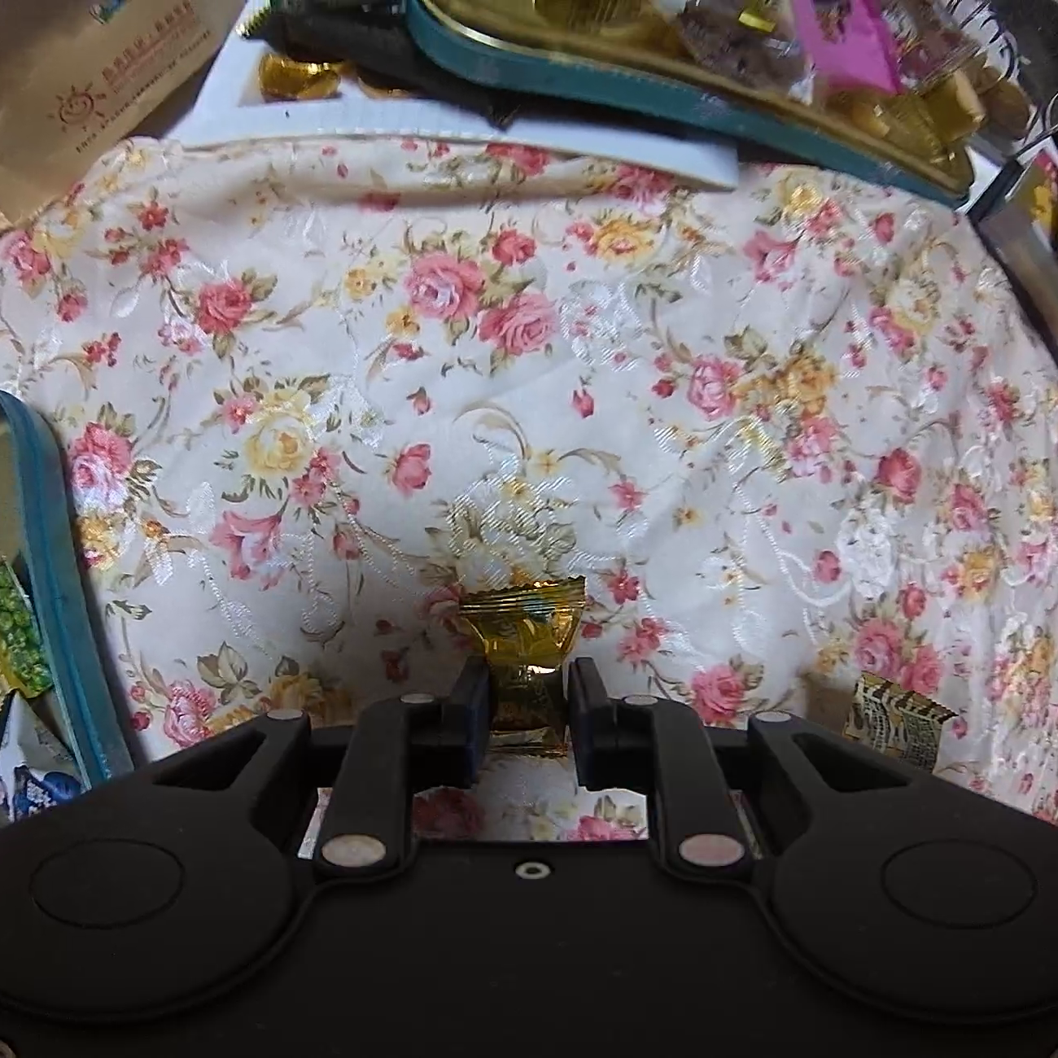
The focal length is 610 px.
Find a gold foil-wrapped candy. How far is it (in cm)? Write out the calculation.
Position in the image: (526, 626)
Edges: (520, 586), (541, 755)
Span in pixels = √((541 − 520)² + (755 − 586)²) = 170 px
True span ≈ 4.4 cm
Depth = focal length × true span ÷ span in pixels = 610 × 4.4 ÷ 170 = 15.8 cm
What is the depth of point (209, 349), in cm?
18.0
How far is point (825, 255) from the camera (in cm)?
21.3
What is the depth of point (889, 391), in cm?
22.1
